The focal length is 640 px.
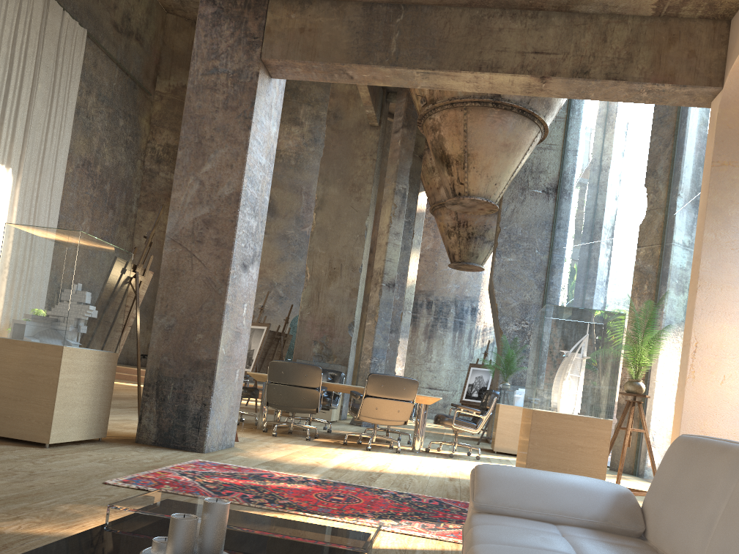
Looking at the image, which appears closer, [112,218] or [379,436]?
[379,436]

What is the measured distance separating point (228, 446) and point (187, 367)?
92cm

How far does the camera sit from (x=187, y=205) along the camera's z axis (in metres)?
5.54

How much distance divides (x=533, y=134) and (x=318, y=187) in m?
4.55

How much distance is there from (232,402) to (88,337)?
178 ft

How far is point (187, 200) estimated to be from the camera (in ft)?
18.2

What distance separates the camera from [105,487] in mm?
3345

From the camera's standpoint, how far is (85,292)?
26.3 meters

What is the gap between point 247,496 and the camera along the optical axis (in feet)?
11.7

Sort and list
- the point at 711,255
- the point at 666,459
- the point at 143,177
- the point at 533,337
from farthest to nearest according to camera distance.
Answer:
the point at 533,337 > the point at 143,177 > the point at 711,255 > the point at 666,459

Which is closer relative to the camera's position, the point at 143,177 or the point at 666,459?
the point at 666,459

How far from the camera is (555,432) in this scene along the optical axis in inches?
189

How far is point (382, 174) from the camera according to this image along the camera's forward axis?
20.6 meters

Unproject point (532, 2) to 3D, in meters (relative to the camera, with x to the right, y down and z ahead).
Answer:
(1.26, -2.11, 5.33)

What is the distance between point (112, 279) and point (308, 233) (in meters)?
38.9

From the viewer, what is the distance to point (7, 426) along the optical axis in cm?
442

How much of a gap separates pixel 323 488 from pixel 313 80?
3573 millimetres

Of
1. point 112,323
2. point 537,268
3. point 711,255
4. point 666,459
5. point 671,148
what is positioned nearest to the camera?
point 666,459

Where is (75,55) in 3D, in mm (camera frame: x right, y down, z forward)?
(-7324, -5471, 16923)

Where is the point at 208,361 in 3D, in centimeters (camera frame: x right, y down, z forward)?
(-133, 69, 527)

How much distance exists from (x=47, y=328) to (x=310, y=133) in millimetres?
14133

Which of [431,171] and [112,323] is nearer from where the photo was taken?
[431,171]

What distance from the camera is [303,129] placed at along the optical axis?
20.3m
